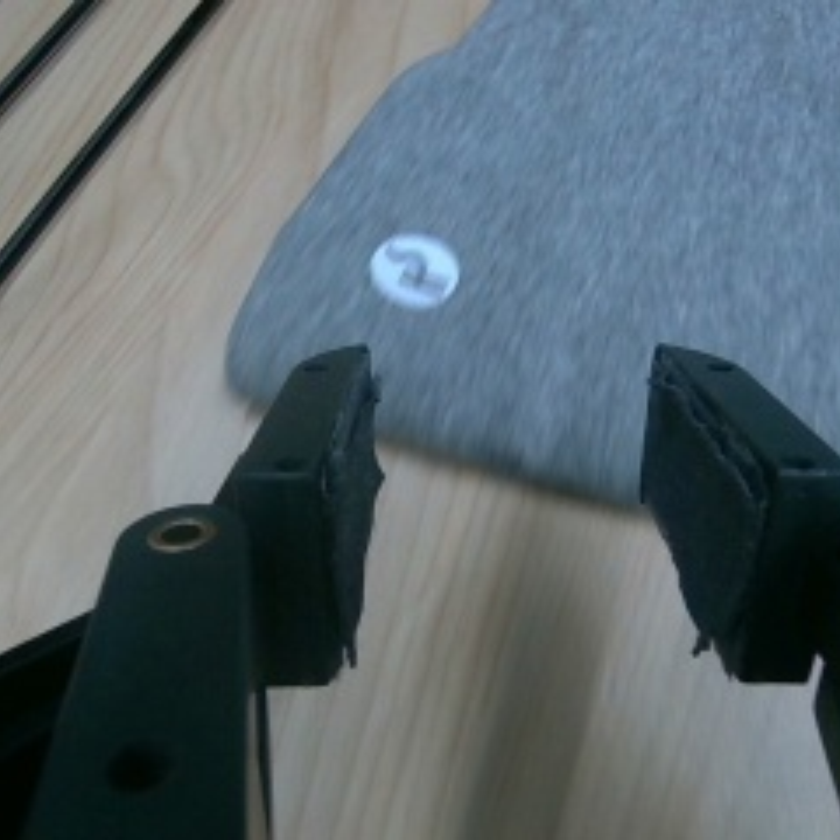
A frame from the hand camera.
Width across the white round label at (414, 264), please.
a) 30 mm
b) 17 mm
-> b
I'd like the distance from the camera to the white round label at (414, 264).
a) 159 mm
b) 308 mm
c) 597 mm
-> a
